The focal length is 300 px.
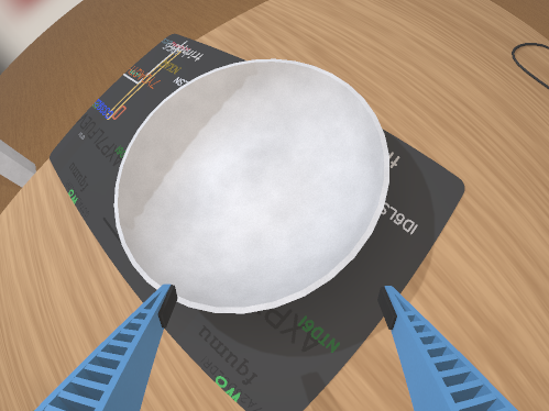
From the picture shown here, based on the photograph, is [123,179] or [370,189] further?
[123,179]

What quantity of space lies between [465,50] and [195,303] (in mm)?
309

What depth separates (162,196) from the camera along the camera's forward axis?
0.658 feet

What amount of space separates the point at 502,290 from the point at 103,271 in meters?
0.28

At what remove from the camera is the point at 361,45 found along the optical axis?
0.800ft

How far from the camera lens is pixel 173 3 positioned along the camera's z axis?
6.724 ft

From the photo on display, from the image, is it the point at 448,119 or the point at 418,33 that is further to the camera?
the point at 418,33

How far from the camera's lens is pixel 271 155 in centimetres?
20.8

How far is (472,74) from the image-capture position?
0.21 meters

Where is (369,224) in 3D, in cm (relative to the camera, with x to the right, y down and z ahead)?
(4.5, 0.9, 14.0)

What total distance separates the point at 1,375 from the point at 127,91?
1.074ft

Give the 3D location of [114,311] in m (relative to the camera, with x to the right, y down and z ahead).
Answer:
(-0.116, 0.075, 0.190)

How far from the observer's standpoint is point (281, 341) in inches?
6.45

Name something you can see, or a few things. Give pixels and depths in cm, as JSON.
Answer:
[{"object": "bowl", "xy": [252, 186], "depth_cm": 20.1}]

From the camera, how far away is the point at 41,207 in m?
0.25

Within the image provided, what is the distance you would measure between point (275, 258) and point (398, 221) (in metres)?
0.08

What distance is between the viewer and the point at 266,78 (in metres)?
0.21

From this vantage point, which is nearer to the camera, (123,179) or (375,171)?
(375,171)
